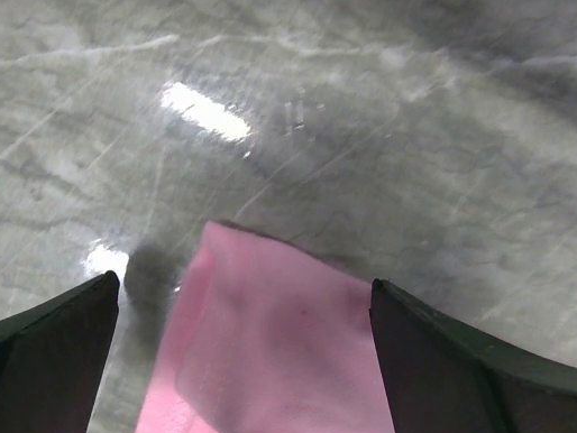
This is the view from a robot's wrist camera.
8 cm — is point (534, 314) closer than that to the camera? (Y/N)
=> N
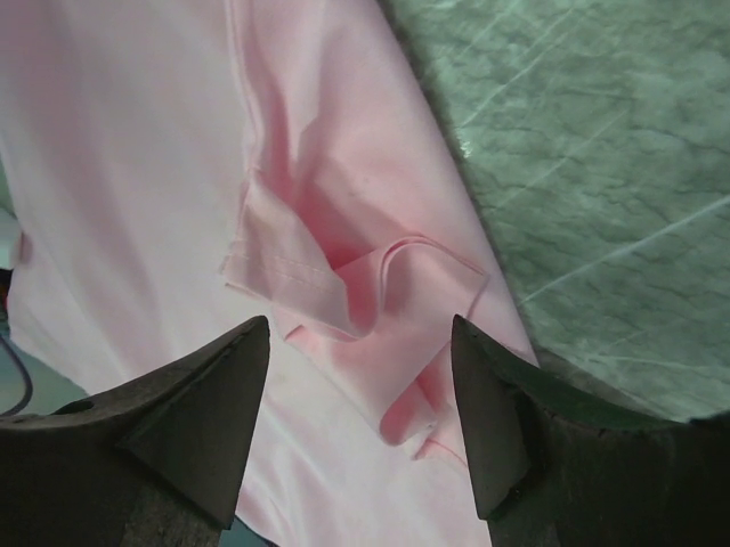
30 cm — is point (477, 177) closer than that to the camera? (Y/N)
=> Y
